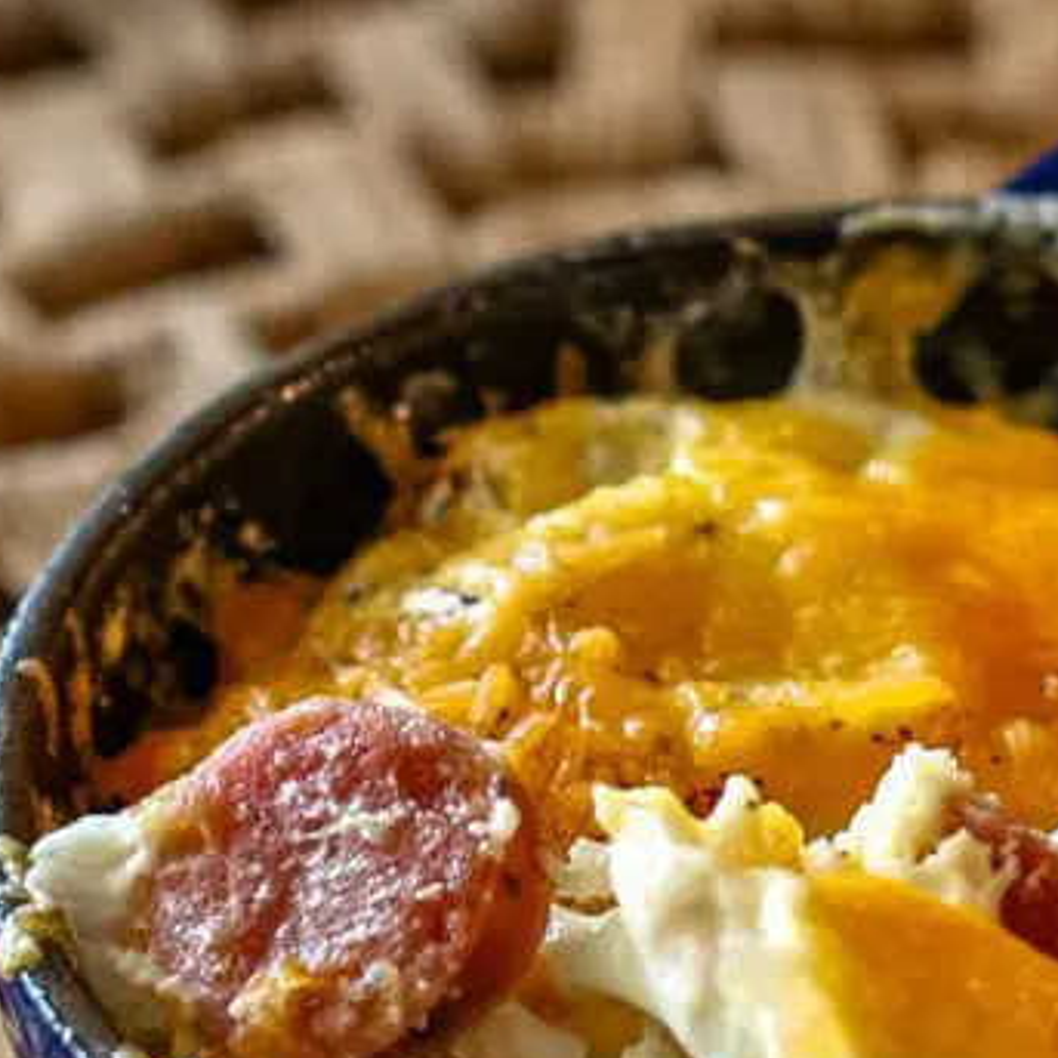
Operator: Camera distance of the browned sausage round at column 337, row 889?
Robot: Approx. 275 mm.
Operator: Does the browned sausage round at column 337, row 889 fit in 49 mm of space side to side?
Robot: Yes.
